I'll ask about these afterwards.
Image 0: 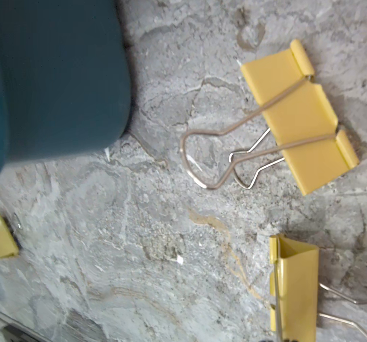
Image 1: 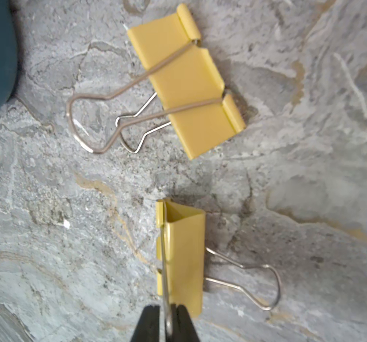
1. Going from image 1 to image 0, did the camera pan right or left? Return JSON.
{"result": "left"}
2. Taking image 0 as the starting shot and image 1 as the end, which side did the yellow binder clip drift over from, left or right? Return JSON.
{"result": "right"}
